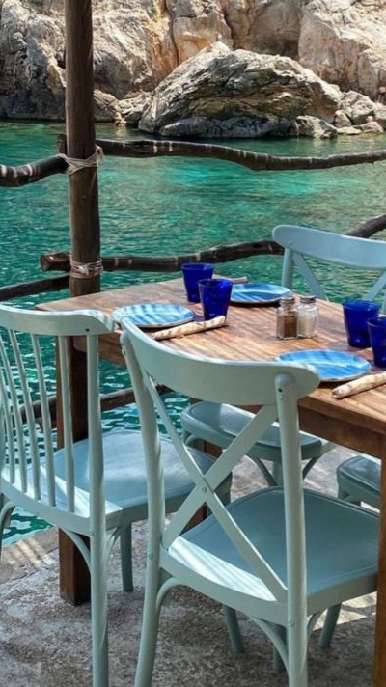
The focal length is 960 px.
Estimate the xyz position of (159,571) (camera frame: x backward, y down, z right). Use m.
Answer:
(-1.59, 0.37, -0.05)

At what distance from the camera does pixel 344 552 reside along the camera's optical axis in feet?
4.97

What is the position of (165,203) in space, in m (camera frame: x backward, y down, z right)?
(-11.69, -1.72, -0.34)

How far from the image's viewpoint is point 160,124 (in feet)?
55.4

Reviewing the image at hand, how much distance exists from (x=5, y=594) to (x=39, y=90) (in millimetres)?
18311

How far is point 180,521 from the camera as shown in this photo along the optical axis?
59.0 inches

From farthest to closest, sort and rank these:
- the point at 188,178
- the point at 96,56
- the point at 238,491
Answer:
the point at 96,56 > the point at 188,178 > the point at 238,491

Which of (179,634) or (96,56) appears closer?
(179,634)

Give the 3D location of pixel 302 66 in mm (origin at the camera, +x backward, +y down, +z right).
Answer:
(-18732, -5486, 2167)

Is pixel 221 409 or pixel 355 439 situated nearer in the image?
pixel 355 439

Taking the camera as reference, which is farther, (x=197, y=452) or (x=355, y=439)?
(x=197, y=452)

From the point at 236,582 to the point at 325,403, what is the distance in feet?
0.98

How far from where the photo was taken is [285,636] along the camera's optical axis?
5.21 feet

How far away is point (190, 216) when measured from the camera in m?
10.9

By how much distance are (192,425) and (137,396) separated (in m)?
0.66

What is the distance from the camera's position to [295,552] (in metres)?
1.34

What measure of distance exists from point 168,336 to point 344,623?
0.72 meters

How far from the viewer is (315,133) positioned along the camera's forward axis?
1659 centimetres

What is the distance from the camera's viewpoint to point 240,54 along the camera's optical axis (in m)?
15.9

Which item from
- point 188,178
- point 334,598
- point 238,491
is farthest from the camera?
point 188,178

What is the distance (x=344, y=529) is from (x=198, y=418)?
0.66m

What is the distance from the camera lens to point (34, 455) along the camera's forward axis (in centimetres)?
174

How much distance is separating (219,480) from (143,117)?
53.8ft
